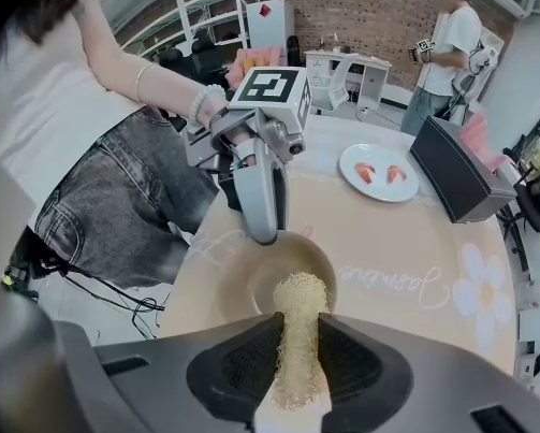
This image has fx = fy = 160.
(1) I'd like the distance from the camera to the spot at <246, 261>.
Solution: 0.209 m
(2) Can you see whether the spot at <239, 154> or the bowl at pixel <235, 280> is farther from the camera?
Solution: The bowl at pixel <235, 280>
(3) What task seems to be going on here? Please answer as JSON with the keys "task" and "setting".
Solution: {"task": "handling a crumb-coated item over a bowl with a gripper", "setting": "a table in an indoor workspace"}
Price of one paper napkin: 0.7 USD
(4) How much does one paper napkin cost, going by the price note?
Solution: 0.7 USD
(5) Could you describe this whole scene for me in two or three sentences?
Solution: A gripper in the foreground holds something coated in pale crumbs over a table with a patterned cloth, while a person in a white top and dark jeans stands beside it with another gripper device. A white plate with pinkish-orange pieces and a dark box with pink tissue sit further along the table. Behind them are a white desk and chair, a brick wall and another person in a white shirt.
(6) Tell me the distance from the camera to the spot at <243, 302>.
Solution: 0.190 m
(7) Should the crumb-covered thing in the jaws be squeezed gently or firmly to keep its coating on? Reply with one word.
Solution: Gently
